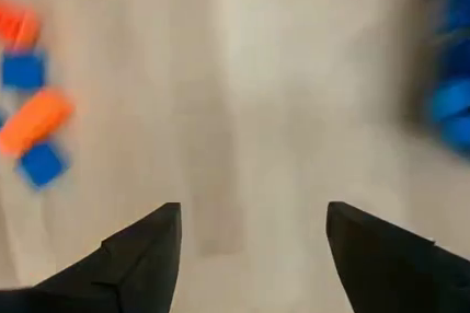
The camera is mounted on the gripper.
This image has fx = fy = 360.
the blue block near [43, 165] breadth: 1.3 inches
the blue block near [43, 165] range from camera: 12.3 inches
